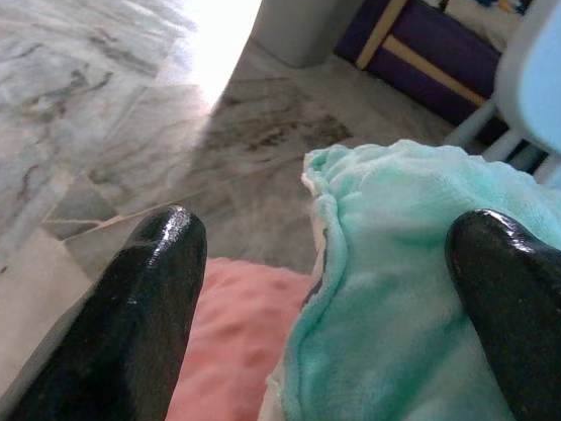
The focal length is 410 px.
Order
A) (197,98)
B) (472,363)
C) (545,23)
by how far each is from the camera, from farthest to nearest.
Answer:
1. (197,98)
2. (545,23)
3. (472,363)

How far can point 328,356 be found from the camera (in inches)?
3.82

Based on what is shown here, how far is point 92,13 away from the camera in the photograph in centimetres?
110.7

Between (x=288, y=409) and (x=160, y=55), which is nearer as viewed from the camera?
(x=288, y=409)

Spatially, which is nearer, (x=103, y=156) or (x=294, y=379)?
(x=294, y=379)

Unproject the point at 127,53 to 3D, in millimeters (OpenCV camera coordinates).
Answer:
(-385, -398, 1041)

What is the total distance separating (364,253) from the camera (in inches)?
4.41

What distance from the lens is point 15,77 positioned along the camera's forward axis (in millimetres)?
814

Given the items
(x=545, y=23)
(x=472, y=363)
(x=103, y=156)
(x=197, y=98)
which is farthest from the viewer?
(x=197, y=98)

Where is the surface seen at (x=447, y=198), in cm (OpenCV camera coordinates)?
(4.5, -0.3, 10.9)

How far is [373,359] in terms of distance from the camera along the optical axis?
9.4cm

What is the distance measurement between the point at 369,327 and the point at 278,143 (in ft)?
3.164

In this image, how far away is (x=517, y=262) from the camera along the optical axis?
0.245 feet

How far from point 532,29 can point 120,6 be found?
50.30 inches

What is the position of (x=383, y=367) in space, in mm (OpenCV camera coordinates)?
(23, 35, 92)

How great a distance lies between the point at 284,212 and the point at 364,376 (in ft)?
2.521

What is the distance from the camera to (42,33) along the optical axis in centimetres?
94.2

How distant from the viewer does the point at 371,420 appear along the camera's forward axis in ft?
0.283

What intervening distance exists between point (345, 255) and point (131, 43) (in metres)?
1.146

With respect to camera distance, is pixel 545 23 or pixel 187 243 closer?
pixel 187 243

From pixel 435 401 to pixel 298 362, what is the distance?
0.031 meters

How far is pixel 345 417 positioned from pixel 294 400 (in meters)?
0.011

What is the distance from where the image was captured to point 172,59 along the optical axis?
3.659 feet
